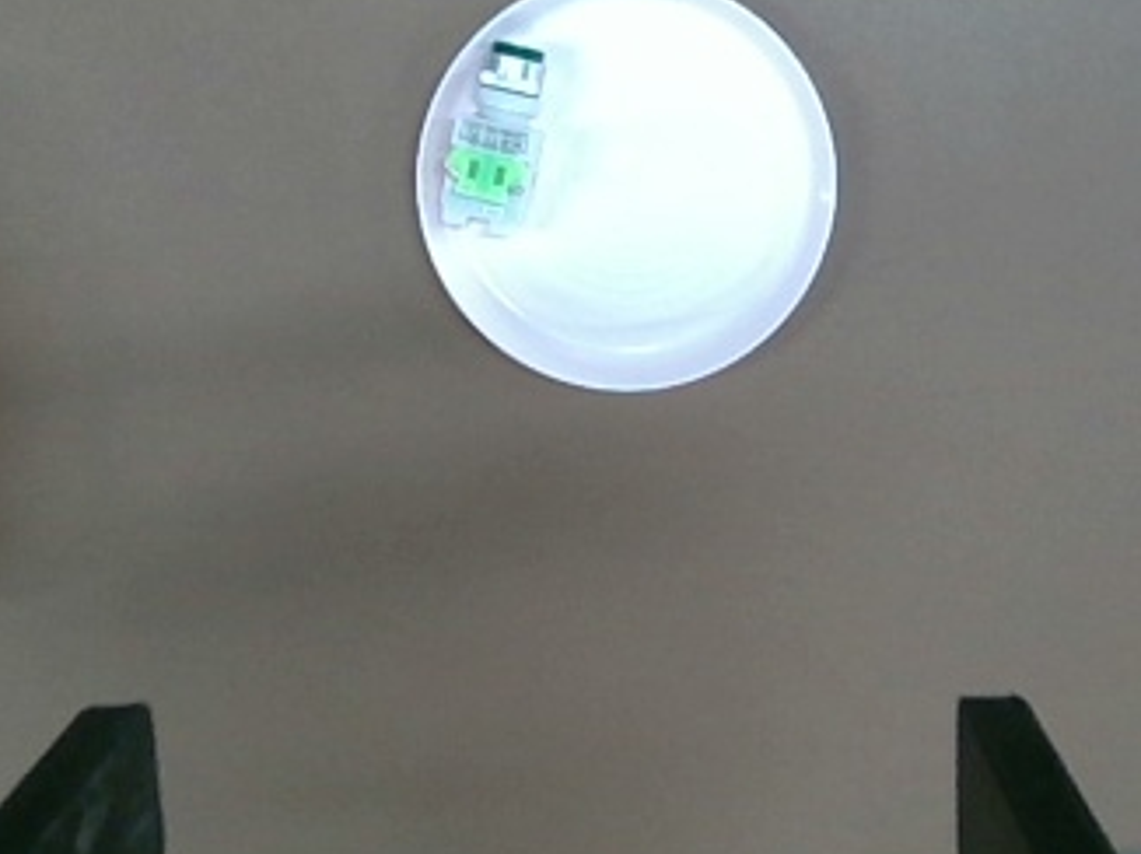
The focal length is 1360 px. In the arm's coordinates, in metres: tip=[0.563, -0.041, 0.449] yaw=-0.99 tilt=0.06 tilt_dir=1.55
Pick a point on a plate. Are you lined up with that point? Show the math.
Plate: at (666, 246)
Going straight down, the gripper lands at: (665, 283)
Error right in the image ≈ 0.002 m
Error up in the image ≈ 0.017 m
Image right, in the arm's axes = (cos(yaw), sin(yaw)) = (cos(-0.99), sin(-0.99)) = (0.549, -0.836)
Image up, in the arm's axes = (-sin(yaw), cos(yaw)) = (0.836, 0.549)
Move = error right * image right + error up * image up = 0.002 * (0.549, -0.836) + 0.017 * (0.836, 0.549) = (0.015, 0.008) m
New position = tip + move = (0.563, -0.041) + (0.015, 0.008) = (0.578, -0.033) m
Length of the move = sqrt(0.015^2 + 0.008^2) = 0.017 m
Lined up (within 0.02 m)? 0.017 < 0.02, so yes
